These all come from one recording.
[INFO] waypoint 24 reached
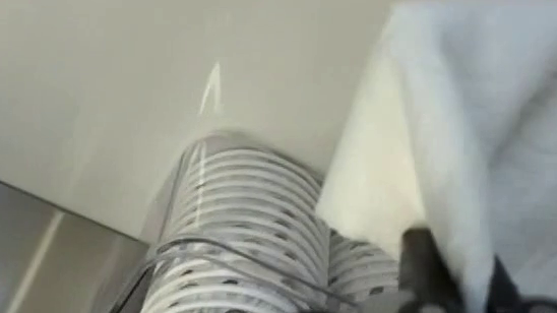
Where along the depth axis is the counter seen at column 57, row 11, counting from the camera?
37.0 centimetres.
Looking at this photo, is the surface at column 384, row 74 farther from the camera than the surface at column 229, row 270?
No.
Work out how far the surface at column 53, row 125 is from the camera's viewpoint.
40.8 centimetres.
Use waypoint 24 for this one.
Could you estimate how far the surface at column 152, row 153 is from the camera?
41.6 centimetres.
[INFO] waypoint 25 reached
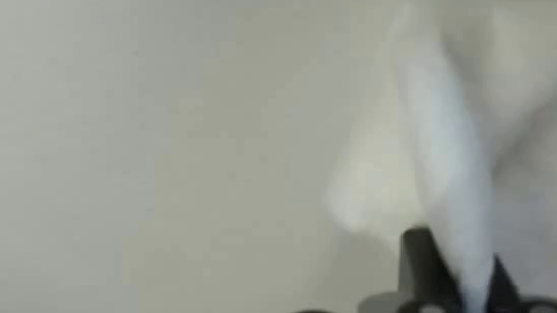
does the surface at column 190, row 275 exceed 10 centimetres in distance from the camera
Yes.
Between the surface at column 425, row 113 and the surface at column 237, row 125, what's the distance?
8.2 centimetres.
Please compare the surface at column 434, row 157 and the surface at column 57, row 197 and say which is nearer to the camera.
The surface at column 434, row 157.
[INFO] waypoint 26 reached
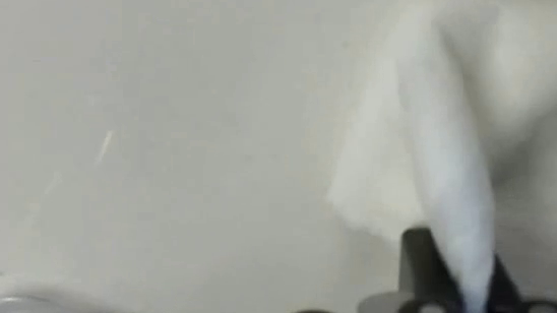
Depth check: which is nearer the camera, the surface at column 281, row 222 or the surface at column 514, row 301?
The surface at column 514, row 301.
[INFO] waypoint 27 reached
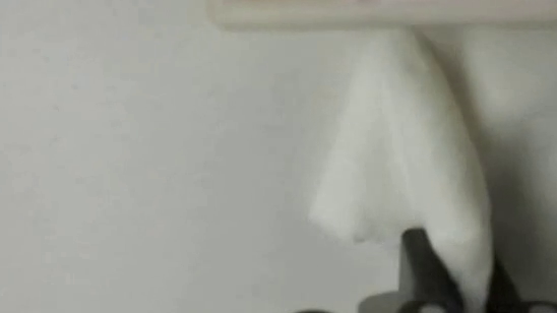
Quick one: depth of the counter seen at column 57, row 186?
19.4 centimetres.
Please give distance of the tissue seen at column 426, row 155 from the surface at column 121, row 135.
7.5 centimetres.
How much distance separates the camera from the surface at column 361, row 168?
17.3 centimetres.
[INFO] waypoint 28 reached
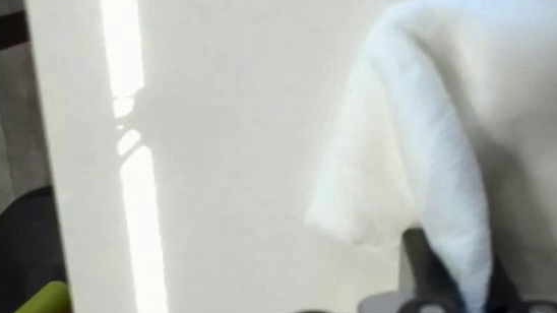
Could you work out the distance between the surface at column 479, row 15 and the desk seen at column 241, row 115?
6.0 centimetres.
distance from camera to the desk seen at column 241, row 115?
18.2 centimetres.
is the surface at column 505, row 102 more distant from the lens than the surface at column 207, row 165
No.
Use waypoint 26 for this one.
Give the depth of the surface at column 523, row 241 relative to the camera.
18.4 centimetres.
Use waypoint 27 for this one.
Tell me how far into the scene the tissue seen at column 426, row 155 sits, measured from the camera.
15.8 centimetres.
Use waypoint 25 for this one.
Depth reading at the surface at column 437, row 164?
14.5 centimetres.
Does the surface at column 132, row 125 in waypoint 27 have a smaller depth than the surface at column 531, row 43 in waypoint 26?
No.
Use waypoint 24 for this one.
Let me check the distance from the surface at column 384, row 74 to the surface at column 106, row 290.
31.5 centimetres.
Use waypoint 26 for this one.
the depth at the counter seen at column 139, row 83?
18.3 centimetres.
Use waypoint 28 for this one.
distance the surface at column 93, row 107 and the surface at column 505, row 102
10.2 centimetres.
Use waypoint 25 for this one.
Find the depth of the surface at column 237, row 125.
21.7 centimetres.
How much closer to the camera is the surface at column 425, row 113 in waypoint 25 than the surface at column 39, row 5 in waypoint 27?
3.1 centimetres.
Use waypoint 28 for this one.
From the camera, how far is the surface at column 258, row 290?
19.7 centimetres.
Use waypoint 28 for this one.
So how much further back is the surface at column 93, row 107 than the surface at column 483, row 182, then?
2.6 centimetres.
